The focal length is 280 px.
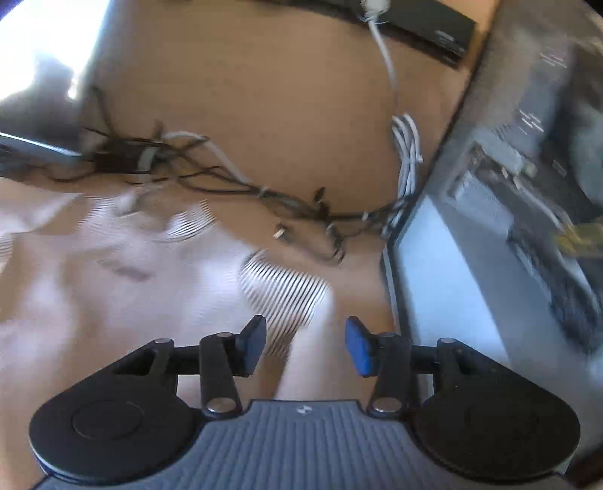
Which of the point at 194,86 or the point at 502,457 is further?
the point at 194,86

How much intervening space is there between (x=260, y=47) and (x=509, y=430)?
43.2 cm

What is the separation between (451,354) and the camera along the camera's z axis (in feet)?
0.255

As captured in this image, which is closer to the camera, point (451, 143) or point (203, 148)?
point (451, 143)

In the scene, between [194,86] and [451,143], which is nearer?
[451,143]

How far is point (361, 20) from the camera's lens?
0.852 feet

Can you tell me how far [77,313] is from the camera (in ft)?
0.600

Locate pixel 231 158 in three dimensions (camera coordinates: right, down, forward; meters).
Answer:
(-0.117, -0.155, 0.408)

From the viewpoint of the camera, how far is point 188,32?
0.286 meters

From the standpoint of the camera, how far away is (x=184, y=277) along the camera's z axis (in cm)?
25.8

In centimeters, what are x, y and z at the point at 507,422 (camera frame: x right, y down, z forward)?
(4.4, 3.6, 4.2)

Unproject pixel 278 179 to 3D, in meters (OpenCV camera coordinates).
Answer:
(-0.043, -0.123, 0.423)

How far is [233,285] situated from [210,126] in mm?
273

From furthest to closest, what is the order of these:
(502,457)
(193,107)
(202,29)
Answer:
(193,107) > (202,29) > (502,457)

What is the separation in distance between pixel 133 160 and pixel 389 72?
400 millimetres

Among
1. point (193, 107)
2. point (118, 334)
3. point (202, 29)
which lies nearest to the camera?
point (118, 334)

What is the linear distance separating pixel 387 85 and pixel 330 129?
105 mm

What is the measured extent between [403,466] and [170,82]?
1.598ft

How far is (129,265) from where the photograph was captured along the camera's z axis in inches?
9.59

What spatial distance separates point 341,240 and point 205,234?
0.600ft

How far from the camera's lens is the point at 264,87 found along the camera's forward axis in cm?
34.0

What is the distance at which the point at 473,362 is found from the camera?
0.237ft

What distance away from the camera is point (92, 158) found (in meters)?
0.354
